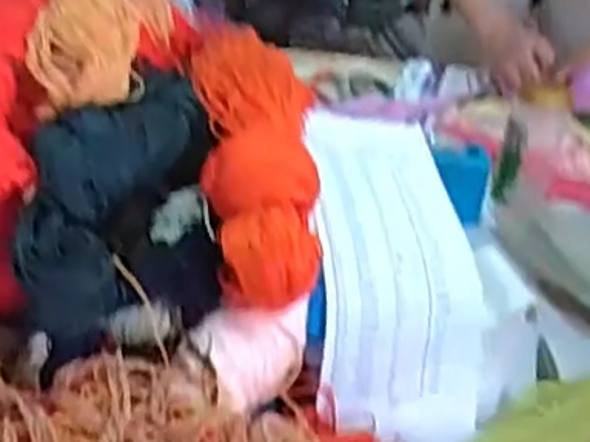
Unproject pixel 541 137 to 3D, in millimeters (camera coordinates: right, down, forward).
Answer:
(259, -87, 1033)

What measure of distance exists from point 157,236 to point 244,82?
146mm

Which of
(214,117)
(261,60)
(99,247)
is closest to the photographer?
(99,247)

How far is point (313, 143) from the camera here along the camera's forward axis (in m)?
0.720

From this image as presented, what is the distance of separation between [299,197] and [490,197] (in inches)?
18.25

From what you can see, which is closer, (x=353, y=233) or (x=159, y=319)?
(x=159, y=319)

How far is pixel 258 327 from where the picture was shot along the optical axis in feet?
2.004

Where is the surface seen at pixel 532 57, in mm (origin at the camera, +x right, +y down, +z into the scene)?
(315, -217, 1309)

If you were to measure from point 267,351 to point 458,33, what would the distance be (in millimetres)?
1249

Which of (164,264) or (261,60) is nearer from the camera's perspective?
(164,264)

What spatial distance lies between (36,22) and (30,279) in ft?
0.627

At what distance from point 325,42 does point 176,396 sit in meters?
2.216

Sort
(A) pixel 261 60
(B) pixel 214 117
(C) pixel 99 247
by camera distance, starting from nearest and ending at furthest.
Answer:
(C) pixel 99 247 → (B) pixel 214 117 → (A) pixel 261 60

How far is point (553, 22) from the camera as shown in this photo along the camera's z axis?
168.3 cm

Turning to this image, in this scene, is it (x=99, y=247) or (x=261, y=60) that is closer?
(x=99, y=247)

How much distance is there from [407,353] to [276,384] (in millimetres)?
112

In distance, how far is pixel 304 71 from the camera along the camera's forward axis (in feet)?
4.329

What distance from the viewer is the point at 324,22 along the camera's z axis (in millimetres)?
2653

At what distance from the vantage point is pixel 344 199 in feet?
2.297

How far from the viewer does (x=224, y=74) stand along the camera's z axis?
27.70 inches

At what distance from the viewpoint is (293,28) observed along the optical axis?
8.625 feet

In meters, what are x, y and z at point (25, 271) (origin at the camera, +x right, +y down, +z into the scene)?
(-0.152, 0.029, 0.537)

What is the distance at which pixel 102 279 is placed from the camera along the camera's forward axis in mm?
548
